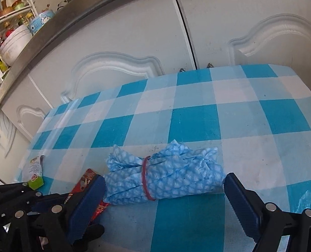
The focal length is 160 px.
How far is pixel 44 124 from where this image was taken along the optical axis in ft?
1.154

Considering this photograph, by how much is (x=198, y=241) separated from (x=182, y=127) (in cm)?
12.1

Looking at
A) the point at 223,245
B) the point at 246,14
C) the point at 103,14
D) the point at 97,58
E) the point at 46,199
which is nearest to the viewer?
the point at 223,245

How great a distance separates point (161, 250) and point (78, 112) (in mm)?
299

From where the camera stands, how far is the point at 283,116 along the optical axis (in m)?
0.133

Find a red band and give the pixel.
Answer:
[144, 178]

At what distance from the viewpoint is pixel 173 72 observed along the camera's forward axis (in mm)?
285

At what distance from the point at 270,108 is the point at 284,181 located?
93 mm

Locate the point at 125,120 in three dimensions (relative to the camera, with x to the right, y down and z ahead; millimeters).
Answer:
(-44, -8, 223)

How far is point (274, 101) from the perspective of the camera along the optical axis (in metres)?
0.152

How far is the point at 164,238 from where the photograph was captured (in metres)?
0.100

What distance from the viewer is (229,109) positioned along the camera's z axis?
0.170 meters

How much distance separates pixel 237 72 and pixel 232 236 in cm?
22.8

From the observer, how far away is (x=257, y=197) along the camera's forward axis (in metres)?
0.071

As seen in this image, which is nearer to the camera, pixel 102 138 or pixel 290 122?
pixel 290 122

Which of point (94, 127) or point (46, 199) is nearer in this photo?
point (46, 199)

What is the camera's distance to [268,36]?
18.6 cm

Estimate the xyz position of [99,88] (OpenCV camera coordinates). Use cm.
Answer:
(-12.9, -8.6, 33.3)
